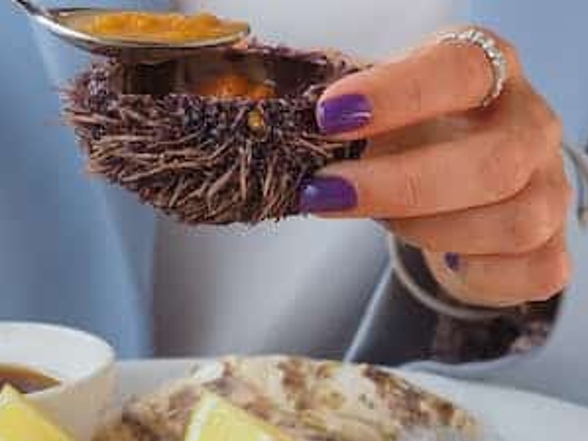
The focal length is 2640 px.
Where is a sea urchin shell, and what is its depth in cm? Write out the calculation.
Location: (207, 132)
Edges: (77, 132), (360, 144)
Apparent span = √((360 − 77)² + (144 − 132)²) = 283 px
Physical span ≈ 7.4 cm
Distance = focal length × physical span ÷ apparent span = 2640 × 7.4 ÷ 283 = 69.0 cm
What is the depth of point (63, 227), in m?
0.93
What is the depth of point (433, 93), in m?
0.70
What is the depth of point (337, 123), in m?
0.68
